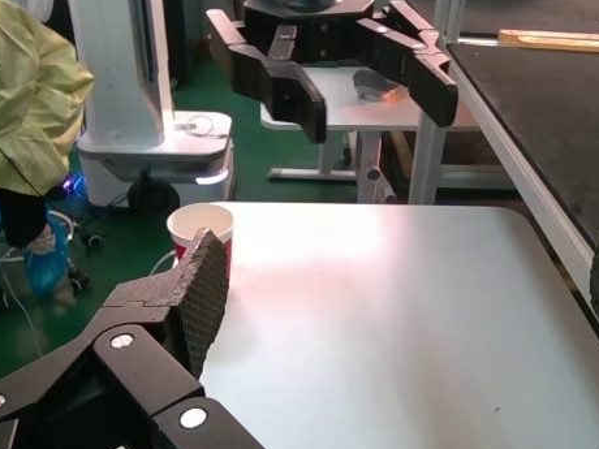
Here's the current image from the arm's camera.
Which of these is closer to the viewer: the point at (141, 221) or the point at (29, 413)? Answer in JSON. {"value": "point at (29, 413)"}
How much farther away does the point at (130, 216) sit than the point at (73, 430) in meters? Answer in JSON. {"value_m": 2.35}
Which is at less depth: the point at (24, 43) or the point at (521, 5)? Answer in JSON. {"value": "point at (521, 5)"}
What is the direct line distance between the point at (73, 430) and the point at (521, 5) in meters? Answer in JSON. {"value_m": 1.59}
